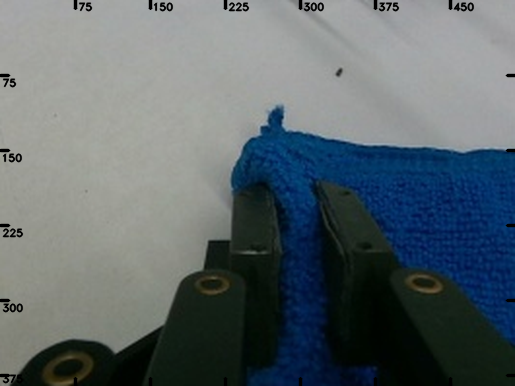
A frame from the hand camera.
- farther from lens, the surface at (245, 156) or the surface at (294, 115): The surface at (294, 115).
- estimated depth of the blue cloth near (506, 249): 10.2 cm.
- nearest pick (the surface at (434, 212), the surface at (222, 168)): The surface at (434, 212).
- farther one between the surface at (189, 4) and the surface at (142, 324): The surface at (189, 4).
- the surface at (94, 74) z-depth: 13.5 cm.
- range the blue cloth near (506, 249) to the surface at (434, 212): 1.9 cm.
